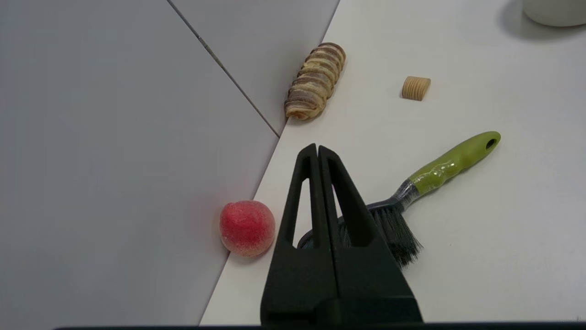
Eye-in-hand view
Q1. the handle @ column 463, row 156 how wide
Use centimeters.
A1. 2.6 cm

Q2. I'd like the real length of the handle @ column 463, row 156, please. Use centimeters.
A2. 11.5 cm

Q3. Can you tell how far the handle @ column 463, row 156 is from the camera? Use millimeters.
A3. 336 mm

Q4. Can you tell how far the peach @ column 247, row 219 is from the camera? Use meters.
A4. 0.362 m

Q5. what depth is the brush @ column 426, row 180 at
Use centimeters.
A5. 33.9 cm

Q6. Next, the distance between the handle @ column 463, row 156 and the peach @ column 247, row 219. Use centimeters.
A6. 26.3 cm

